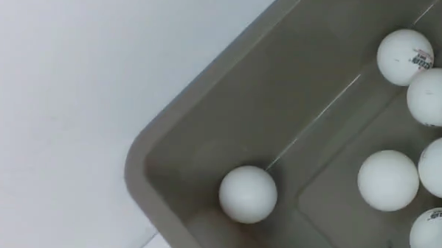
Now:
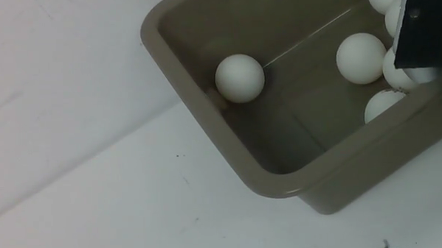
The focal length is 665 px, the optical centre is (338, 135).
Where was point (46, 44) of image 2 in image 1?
[12, 223]
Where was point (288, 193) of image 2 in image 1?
out of view
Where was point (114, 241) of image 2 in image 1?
out of view
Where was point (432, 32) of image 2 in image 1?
moved
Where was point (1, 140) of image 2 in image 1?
out of view
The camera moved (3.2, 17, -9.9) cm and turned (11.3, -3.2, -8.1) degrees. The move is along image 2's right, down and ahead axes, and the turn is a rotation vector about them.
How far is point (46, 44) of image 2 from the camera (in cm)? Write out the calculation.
Match in image 1: (12, 223)
Lens distortion: small
Corrected for the turn = (12, 223) rotated by (-11.3, 3.2, 8.1) degrees = (27, 311)
Disparity in y = 311 − 44 = 267 px
Pixels from centre = 311 − 135 = 176 px
Depth = (focal length × move down − pixels from centre × move ahead) ÷ disparity = (665 × 17 − 176 × (-9.9)) ÷ 267 = (11305 − (-1742.4)) ÷ 267 = 13047.4 ÷ 267 = 48.9 cm
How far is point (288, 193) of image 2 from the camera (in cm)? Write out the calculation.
Match in image 1: out of view, so can't triangulate
Depth ≈ 37.7 cm
